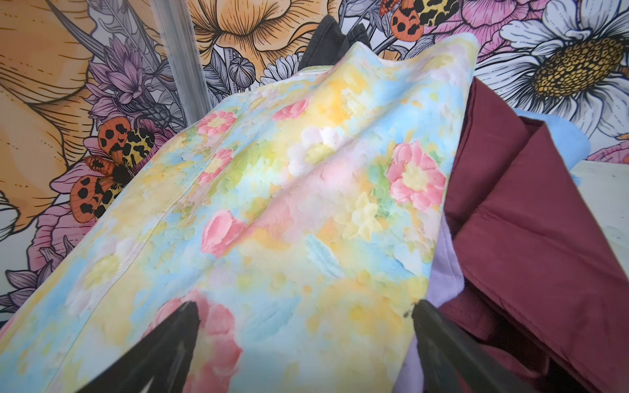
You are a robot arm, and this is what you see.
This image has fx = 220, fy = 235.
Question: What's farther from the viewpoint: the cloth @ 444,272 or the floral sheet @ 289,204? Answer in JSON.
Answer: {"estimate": "cloth"}

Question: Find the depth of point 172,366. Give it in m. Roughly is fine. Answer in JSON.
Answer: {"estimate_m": 0.08}

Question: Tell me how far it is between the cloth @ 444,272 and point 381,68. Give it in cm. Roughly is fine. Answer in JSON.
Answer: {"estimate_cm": 17}

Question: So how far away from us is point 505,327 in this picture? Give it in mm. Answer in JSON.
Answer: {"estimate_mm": 160}

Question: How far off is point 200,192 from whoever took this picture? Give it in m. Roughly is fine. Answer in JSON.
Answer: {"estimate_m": 0.18}

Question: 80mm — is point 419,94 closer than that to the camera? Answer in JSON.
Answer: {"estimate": false}

